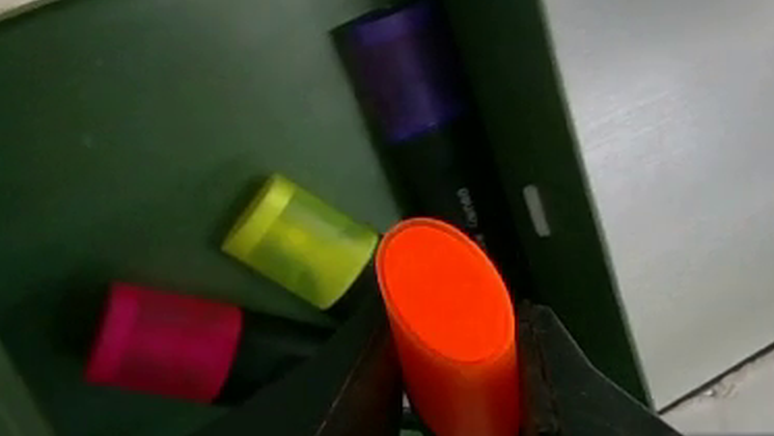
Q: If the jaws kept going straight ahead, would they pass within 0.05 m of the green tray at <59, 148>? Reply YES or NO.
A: NO.
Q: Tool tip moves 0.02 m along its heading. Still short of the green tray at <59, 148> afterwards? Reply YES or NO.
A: YES.
